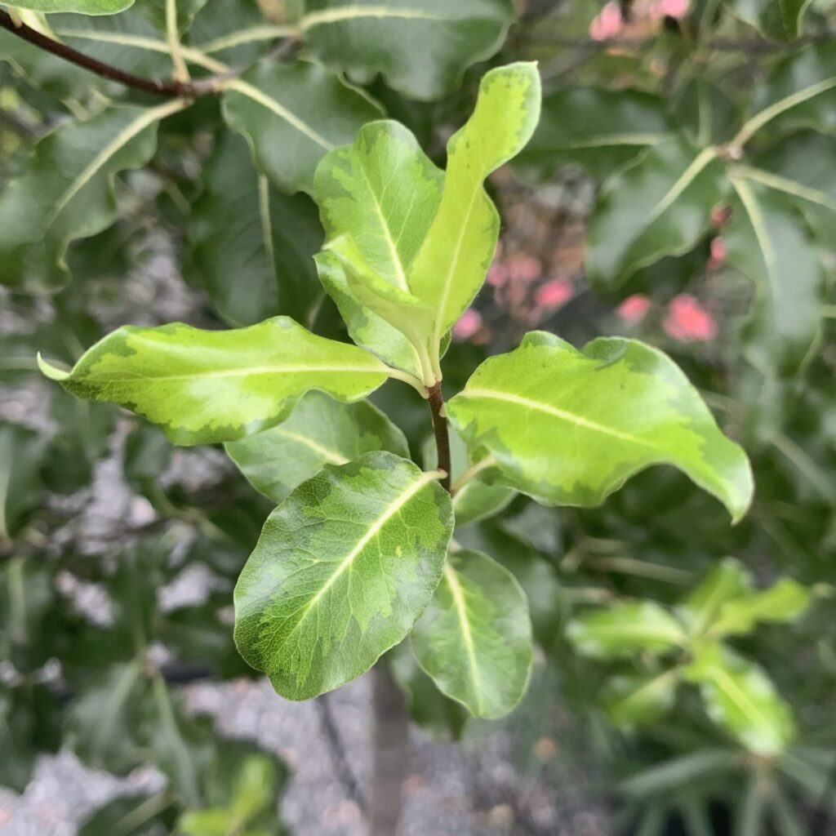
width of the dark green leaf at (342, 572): 1.0 inches
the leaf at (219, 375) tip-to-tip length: 1.9 inches
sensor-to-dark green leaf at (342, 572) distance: 5.8 inches
